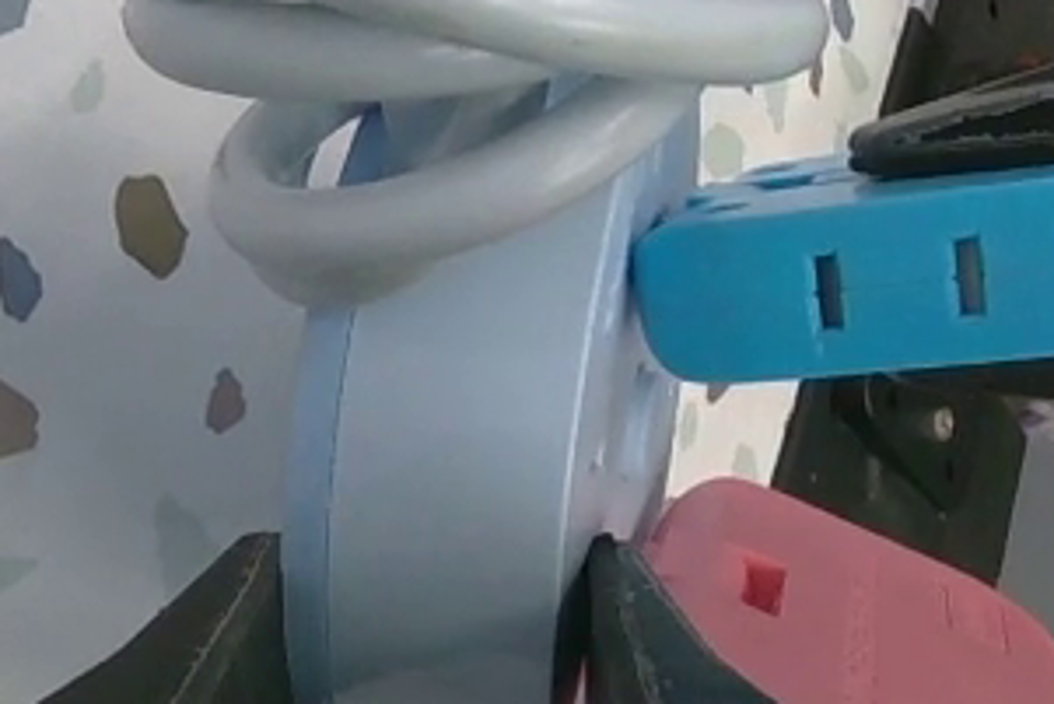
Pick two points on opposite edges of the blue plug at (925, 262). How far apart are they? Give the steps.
Real size ≈ 1.7 cm
Edges: (921, 181), (932, 366)
Size in the image = √((932 − 921)² + (366 − 181)²) = 185 px
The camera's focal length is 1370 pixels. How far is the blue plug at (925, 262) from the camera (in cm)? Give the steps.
Distance = focal length × real size ÷ size in the image = 1370 × 1.7 ÷ 185 = 12.6 cm
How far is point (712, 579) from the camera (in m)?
0.17
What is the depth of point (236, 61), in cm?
10.8
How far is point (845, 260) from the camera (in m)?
0.12
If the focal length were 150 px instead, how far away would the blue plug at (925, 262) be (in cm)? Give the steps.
Distance = focal length × real size ÷ size in the image = 150 × 1.7 ÷ 185 = 1.4 cm
